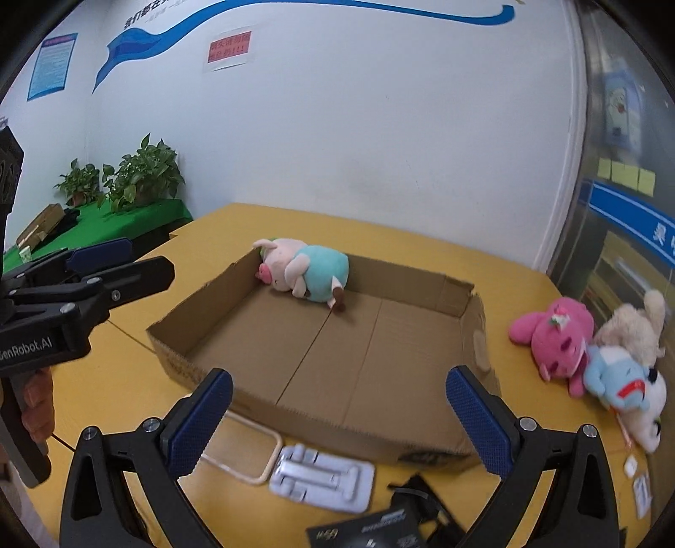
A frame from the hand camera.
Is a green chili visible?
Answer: no
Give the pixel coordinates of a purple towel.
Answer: not in frame
I need the actual distance from the spot at pixel (416, 428) to the box at (474, 320), not the on-screen one. Report lengths in mm. A rough figure will do. Write numbers in words.
Answer: two hundred twenty-six millimetres
In this picture, how far from the camera is the spot at pixel (299, 334), in mm? A rough figure will do. Write numbers in words.
Answer: four hundred eighteen millimetres
Work out which of the spot at pixel (384, 466) and the spot at pixel (530, 305) is closer to the camera.
Answer: the spot at pixel (384, 466)
